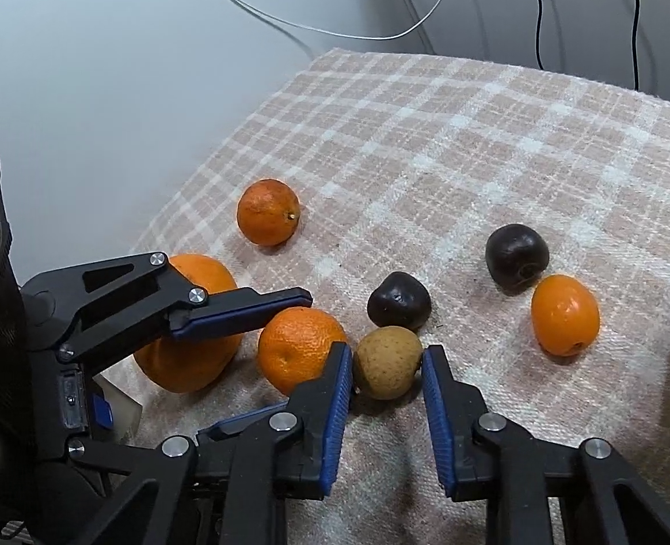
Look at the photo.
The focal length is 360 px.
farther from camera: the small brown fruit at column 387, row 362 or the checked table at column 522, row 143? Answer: checked table
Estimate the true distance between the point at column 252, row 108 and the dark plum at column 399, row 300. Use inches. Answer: 13.1
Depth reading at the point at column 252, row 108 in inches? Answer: 14.5
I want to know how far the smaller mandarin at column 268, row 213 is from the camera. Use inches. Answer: 7.6
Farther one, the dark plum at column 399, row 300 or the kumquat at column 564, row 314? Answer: dark plum
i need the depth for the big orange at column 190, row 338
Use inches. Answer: 5.2
